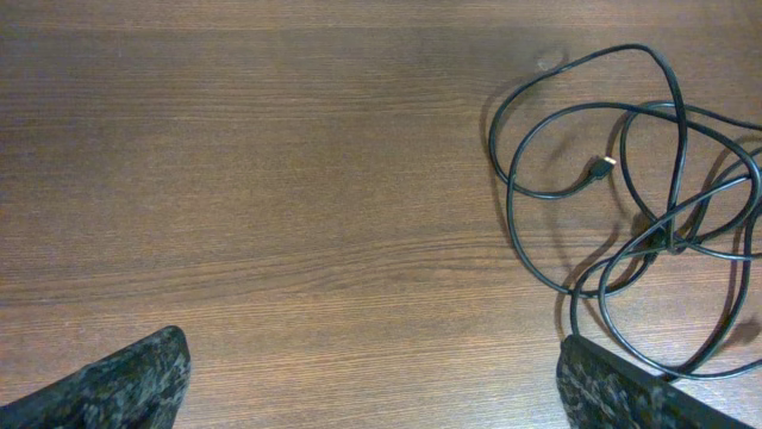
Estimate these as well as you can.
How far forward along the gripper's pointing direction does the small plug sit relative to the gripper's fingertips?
314 mm

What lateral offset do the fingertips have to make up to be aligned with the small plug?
Right 231 mm

